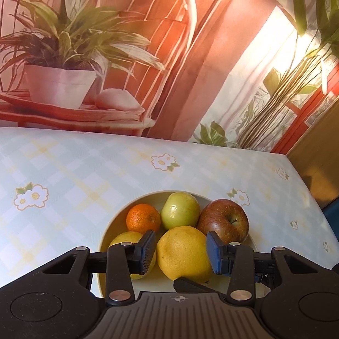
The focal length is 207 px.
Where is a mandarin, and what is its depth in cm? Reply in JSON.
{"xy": [143, 218], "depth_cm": 20.3}
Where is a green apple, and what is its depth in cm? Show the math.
Pixel: (180, 210)
Endpoints: (160, 212), (200, 207)
Apparent size = √((200 - 160)² + (212 - 207)²) = 40 px
True size ≈ 4.4 cm
Distance = focal length × true size / apparent size = 207 × 4.4 / 40 = 22.8 cm
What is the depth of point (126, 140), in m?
0.320
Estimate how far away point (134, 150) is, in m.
0.310
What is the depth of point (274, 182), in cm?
41.7
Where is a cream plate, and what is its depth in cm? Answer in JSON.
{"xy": [107, 234], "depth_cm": 18.6}
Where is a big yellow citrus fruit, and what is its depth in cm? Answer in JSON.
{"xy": [184, 255], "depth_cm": 17.4}
